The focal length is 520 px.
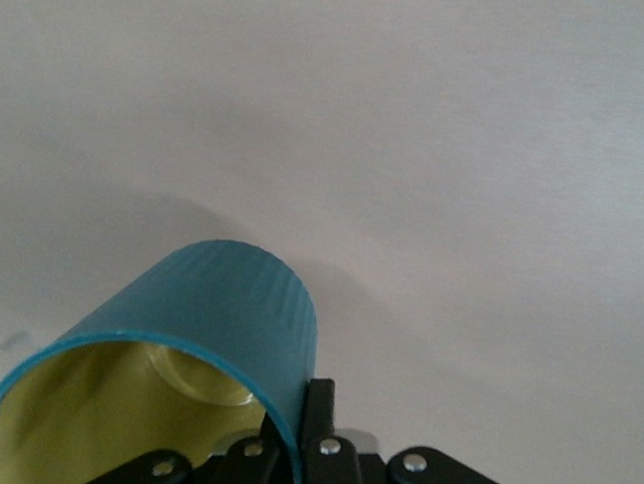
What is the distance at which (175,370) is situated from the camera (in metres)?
0.21

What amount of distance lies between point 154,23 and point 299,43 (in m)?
0.07

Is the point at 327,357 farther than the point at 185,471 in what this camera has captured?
Yes

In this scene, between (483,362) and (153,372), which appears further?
(483,362)

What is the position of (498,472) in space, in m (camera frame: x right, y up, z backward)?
(0.098, -0.128, -0.286)

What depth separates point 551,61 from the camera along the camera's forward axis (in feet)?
0.79

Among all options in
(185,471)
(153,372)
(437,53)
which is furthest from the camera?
(437,53)

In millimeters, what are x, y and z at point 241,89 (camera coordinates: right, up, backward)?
(-41, 77, -258)

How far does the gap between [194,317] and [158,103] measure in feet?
0.55

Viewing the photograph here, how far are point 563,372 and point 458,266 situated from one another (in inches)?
3.20

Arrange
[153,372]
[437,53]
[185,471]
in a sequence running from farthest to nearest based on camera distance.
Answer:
[437,53] > [153,372] > [185,471]

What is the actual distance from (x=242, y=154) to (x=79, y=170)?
0.09 m

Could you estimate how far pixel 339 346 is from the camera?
28.2cm

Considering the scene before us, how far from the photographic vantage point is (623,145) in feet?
0.81

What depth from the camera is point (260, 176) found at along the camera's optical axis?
0.27 meters

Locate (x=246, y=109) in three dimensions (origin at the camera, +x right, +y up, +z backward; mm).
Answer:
(-38, 67, -260)

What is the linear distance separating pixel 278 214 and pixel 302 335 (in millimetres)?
110

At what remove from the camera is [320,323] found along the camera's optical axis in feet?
0.92

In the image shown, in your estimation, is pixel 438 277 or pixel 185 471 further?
pixel 438 277

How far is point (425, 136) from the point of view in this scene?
0.26 meters

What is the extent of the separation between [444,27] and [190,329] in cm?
19.3

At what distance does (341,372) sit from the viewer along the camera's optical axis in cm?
28.5

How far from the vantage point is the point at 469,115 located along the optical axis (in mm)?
251
